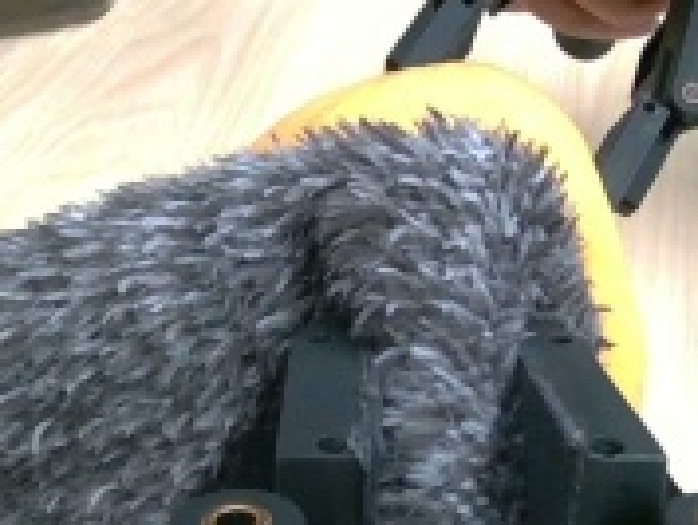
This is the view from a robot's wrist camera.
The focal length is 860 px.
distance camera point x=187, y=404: 9.5 cm.
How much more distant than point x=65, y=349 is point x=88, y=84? 25.2 cm.
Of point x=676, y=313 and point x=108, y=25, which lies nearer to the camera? Point x=676, y=313.
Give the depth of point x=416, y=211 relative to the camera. 9.5 cm.
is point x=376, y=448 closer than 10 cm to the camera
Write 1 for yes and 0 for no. 1
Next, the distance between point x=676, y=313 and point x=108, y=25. 26.3 cm.
